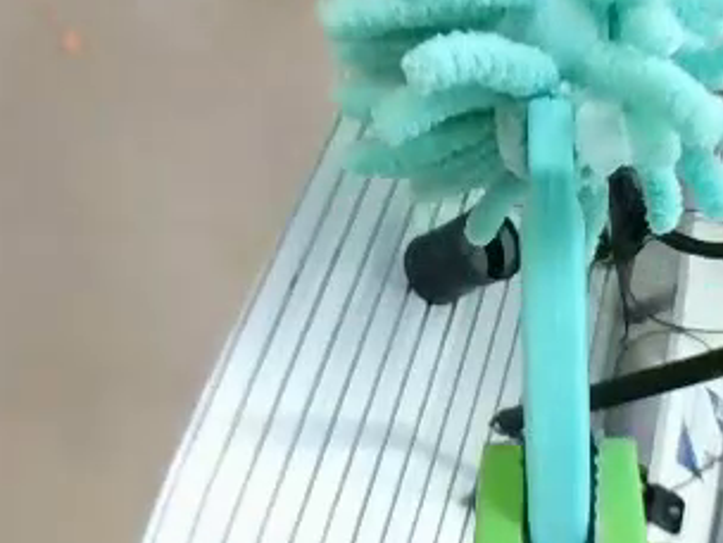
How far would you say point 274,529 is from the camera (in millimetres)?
754

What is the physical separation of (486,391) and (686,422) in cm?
24.0

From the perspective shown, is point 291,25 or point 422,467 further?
point 422,467

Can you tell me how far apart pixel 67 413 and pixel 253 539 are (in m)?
0.26

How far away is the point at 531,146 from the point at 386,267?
783mm

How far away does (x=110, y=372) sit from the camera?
57.1 cm

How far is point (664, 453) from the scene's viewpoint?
902 mm

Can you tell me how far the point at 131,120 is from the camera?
2.067 ft

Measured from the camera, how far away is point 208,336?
24.37 inches

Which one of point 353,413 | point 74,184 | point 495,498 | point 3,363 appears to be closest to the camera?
point 495,498

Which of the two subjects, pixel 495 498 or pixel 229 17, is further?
pixel 229 17

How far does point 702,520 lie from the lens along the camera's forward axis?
90.1 cm

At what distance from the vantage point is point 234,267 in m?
0.64

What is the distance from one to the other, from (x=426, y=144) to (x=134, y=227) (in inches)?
19.81

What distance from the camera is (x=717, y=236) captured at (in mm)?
1067

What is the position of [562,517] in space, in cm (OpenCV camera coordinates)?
(2.8, 3.6, 11.9)

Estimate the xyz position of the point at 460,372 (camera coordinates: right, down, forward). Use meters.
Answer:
(0.105, 0.109, 0.923)

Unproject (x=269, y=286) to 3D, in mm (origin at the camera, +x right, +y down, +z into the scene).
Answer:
(-88, 15, 825)

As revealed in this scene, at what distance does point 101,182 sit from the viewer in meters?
0.60

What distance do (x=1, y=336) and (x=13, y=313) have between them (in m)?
0.02

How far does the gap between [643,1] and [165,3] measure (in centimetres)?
61.6

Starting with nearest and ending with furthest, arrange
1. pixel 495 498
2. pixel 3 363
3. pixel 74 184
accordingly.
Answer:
pixel 495 498 → pixel 3 363 → pixel 74 184

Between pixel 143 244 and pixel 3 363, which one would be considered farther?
pixel 143 244
